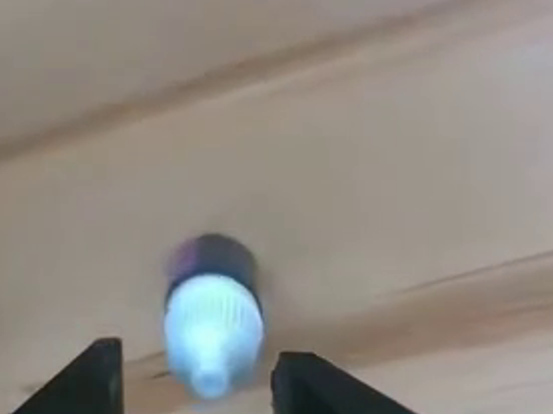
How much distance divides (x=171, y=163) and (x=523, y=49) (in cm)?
7.2

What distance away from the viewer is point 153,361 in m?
0.152

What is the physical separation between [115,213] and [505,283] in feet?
0.285

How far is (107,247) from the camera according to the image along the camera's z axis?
0.143m

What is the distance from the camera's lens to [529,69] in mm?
140

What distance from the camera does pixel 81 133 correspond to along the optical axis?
0.446ft

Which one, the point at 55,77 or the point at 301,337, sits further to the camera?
the point at 301,337

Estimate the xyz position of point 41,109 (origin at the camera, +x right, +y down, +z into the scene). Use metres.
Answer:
(-0.050, -0.021, 0.134)

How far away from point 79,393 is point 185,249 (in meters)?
0.068

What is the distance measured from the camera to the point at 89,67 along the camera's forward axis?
0.132m

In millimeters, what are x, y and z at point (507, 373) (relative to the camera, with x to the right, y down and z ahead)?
(52, 38, 159)

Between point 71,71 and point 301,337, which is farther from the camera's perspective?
point 301,337

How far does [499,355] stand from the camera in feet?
0.516

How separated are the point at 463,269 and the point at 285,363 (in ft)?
0.207

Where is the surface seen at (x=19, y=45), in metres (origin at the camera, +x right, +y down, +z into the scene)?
(-0.053, -0.034, 0.130)

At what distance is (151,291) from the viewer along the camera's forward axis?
0.483ft

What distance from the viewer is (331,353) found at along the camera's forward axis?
0.154 metres

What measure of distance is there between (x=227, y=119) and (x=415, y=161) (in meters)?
0.040

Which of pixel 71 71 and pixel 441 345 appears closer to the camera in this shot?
pixel 71 71

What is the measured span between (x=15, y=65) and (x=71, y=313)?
58mm

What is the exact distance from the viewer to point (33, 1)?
128mm
